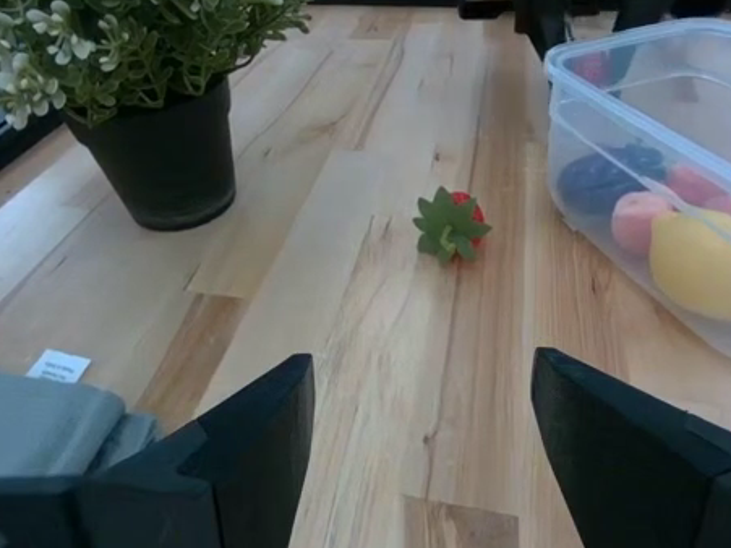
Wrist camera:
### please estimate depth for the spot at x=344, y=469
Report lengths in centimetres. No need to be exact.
20 cm

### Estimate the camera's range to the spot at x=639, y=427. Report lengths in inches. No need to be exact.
3 in

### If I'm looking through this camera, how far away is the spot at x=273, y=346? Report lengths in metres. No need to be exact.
0.24 m

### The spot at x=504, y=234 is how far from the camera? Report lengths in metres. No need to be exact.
0.29 m

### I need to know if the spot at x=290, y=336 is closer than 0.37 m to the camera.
yep

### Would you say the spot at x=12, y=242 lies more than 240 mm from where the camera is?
yep

